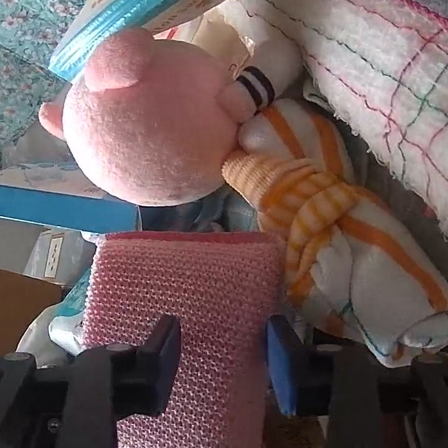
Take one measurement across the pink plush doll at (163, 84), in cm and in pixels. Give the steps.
Physical span ≈ 6.1 cm
Opposite edges: (112, 35), (232, 150)
Apparent span = √((232 - 112)² + (150 - 35)²) = 166 px
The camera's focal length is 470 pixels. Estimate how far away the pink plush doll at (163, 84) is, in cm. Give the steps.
Distance = focal length × physical span / apparent span = 470 × 6.1 / 166 = 17.3 cm
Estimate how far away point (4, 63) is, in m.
1.711
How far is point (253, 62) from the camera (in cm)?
16.6
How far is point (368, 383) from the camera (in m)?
0.080
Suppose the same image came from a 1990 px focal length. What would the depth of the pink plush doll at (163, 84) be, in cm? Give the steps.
Distance = focal length × physical span / apparent span = 1990 × 6.1 / 166 = 73.1 cm
